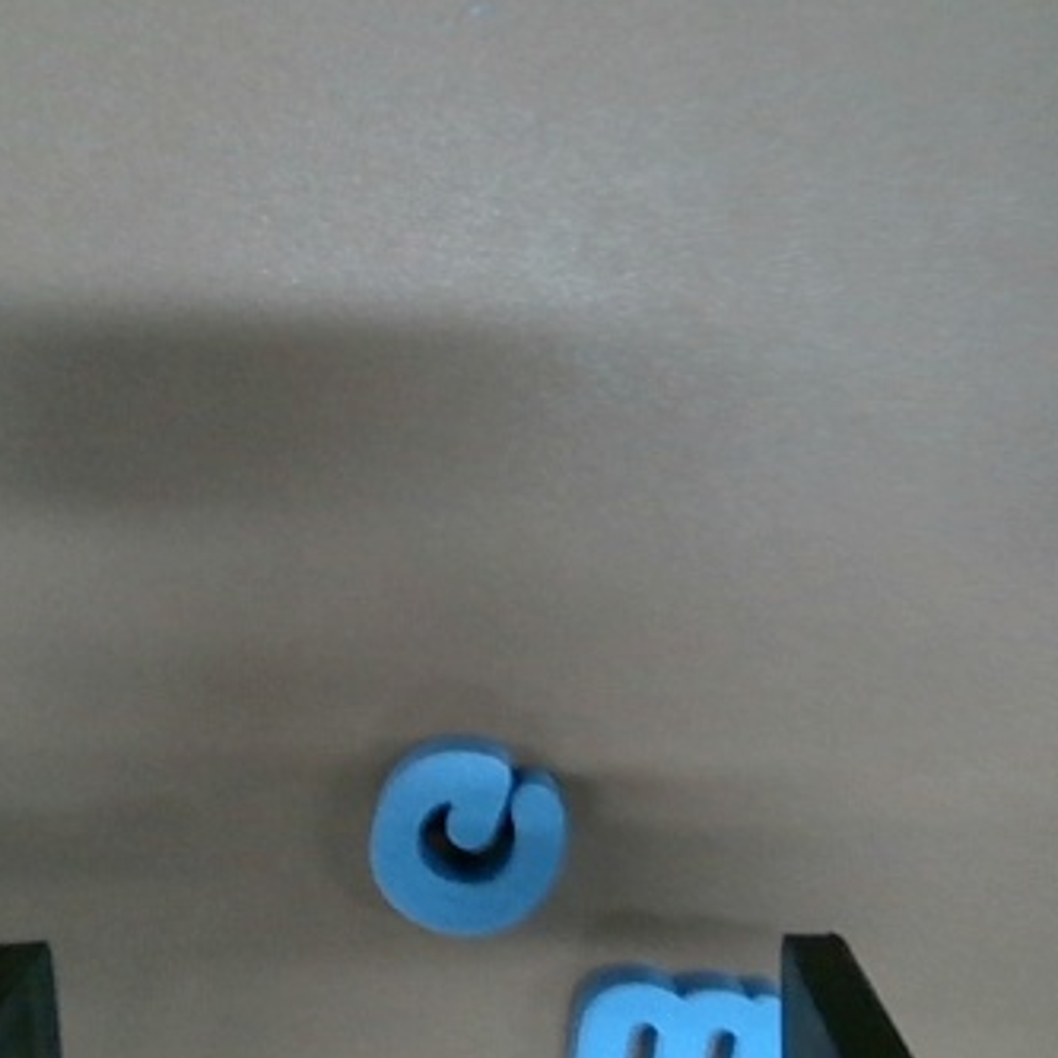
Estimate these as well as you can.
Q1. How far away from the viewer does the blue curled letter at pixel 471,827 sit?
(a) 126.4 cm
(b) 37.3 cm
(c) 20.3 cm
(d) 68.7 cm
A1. (c) 20.3 cm

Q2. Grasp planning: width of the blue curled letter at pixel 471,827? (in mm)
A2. 32 mm.

